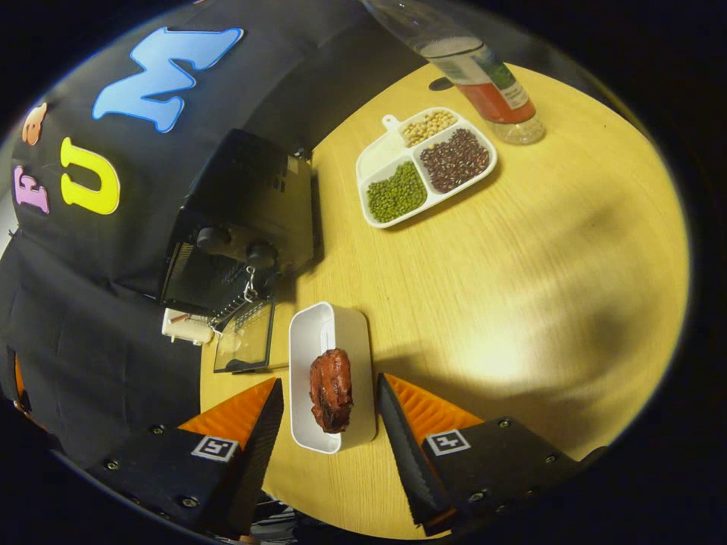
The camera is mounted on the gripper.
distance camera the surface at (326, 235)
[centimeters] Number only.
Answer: 31.9
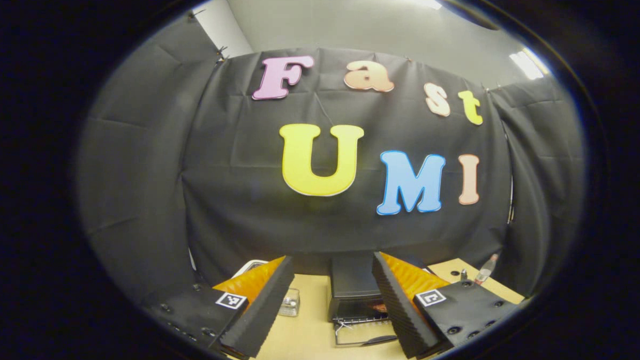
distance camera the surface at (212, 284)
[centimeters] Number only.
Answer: 73.9
